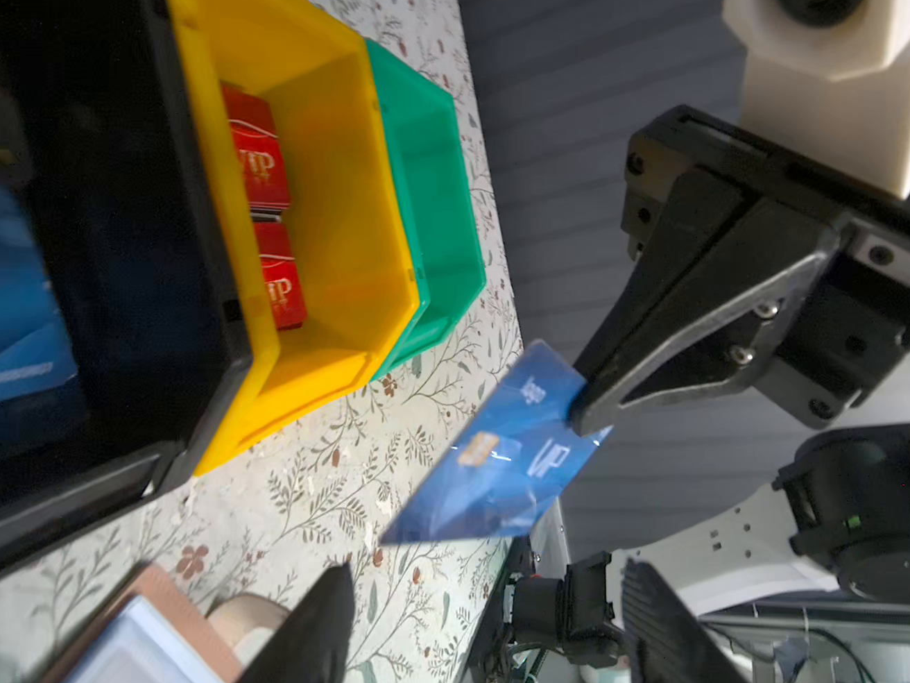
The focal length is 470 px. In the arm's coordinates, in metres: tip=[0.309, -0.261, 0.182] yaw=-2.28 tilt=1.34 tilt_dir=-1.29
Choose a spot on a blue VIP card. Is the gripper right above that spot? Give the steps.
Blue VIP card: at (516, 454)
Where the gripper would land: (8, 596)
Error right in the picture ≈ 0.017 m
Error up in the picture ≈ 0.029 m
Picture right, in the arm's axes = (cos(yaw), sin(yaw)) = (cos(-2.28), sin(-2.28)) = (-0.651, -0.759)
Picture up, in the arm's axes = (-sin(yaw), cos(yaw)) = (0.759, -0.651)
Move = error right · picture right + error up · picture up = 0.017 · (-0.651, -0.759) + 0.029 · (0.759, -0.651) = (0.011, -0.032) m
Target = tip + move = (0.309, -0.261) + (0.011, -0.032) = (0.320, -0.293) m
Length of the move = √(0.011² + (-0.032)²) = 0.034 m
Lined up (within 0.02 m)? 0.034 ≥ 0.02, so no
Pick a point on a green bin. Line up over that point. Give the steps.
Green bin: at (419, 116)
Where the gripper would land: (8, 596)
Error right in the picture ≈ 0.109 m
Error up in the picture ≈ 0.297 m
Picture right, in the arm's axes = (cos(yaw), sin(yaw)) = (cos(-2.28), sin(-2.28)) = (-0.651, -0.759)
Picture up, in the arm's axes = (-sin(yaw), cos(yaw)) = (0.759, -0.651)
Move = error right · picture right + error up · picture up = 0.109 · (-0.651, -0.759) + 0.297 · (0.759, -0.651) = (0.154, -0.276) m
Target = tip + move = (0.309, -0.261) + (0.154, -0.276) = (0.463, -0.537) m
Length of the move = √(0.154² + (-0.276)²) = 0.316 m
Lined up already (within 0.02 m)? 0.316 ≥ 0.02, so no
